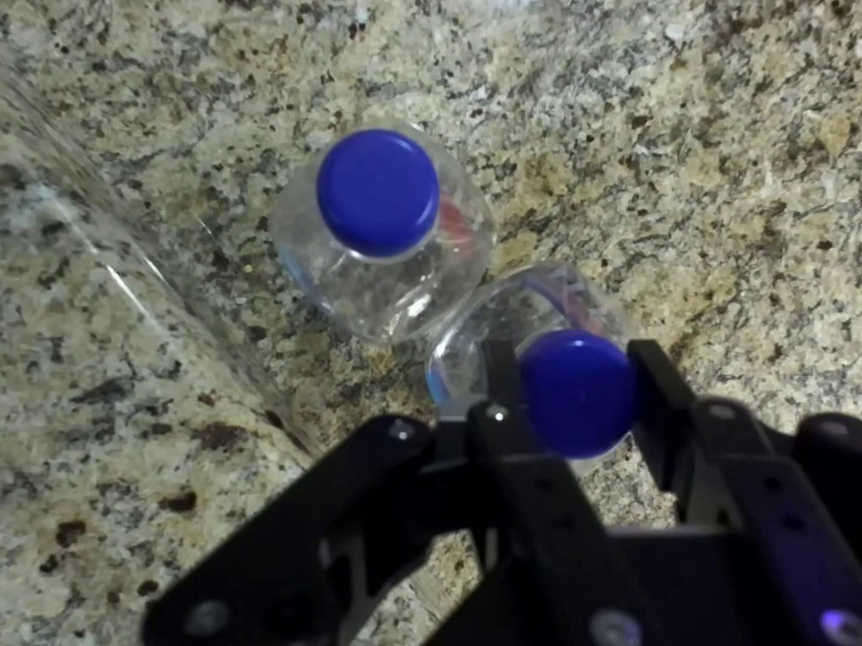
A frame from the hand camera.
Work out how far the bottle at (382, 231) is from the camera's viewpoint.
The depth is 15.6 centimetres.
What does the blue cap at (378, 189) measure across?
Around 2.9 centimetres across.
How far off is the blue cap at (378, 189) from the bottle at (382, 231)?
Estimated: 1.0 centimetres.
depth of the blue cap at (378, 189)
Roughly 15.6 centimetres from the viewpoint.
